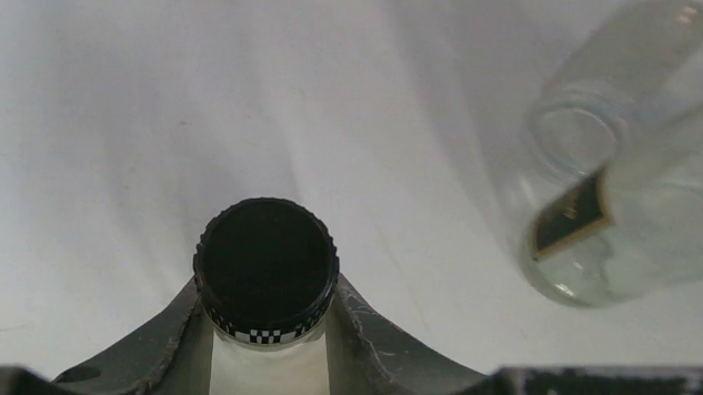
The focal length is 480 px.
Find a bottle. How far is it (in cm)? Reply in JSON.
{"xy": [643, 230], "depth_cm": 25.2}
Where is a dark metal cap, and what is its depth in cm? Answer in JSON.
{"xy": [267, 253], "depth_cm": 10.3}
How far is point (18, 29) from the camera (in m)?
0.424
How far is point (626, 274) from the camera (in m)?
0.280
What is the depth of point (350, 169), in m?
0.386
